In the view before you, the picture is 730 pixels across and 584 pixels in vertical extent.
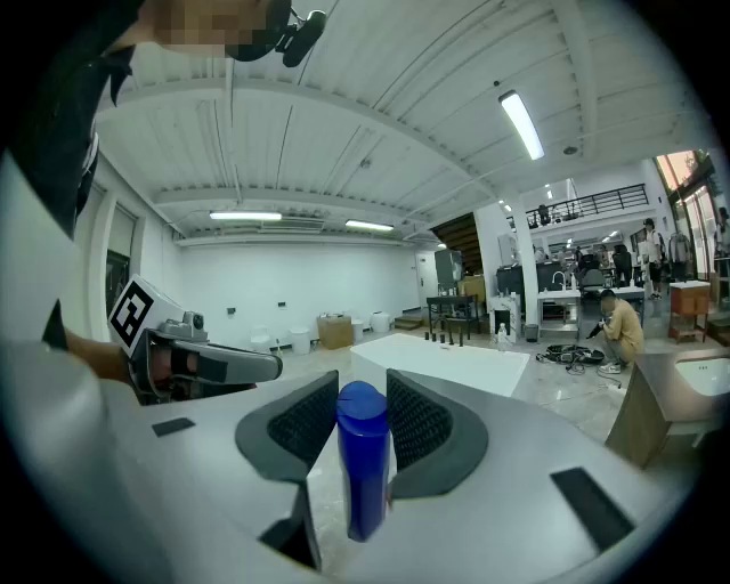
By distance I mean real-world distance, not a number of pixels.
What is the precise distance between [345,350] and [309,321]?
4.113 feet

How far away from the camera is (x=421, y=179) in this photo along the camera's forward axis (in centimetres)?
264.6

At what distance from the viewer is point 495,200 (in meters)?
2.845

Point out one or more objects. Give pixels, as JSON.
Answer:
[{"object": "blue bottle", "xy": [363, 491]}]

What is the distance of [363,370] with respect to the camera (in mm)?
1569

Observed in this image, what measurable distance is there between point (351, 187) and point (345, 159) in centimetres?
73.6

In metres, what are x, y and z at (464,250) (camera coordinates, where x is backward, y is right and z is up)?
(-4.898, 3.149, 1.155)

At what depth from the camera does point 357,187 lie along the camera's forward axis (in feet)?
9.193

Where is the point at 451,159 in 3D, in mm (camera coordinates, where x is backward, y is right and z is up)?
(-1935, 1215, 1797)

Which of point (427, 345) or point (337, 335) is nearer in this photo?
point (427, 345)

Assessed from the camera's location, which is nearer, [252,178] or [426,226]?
[252,178]

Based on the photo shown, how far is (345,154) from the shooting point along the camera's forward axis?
6.321 ft

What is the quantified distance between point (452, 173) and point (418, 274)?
409.2 cm

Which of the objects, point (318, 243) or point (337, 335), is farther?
point (318, 243)

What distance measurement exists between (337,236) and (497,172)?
12.334 ft

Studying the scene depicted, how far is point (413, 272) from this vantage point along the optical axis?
6226 mm

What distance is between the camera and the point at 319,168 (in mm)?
2143

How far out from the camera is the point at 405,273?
6013 millimetres
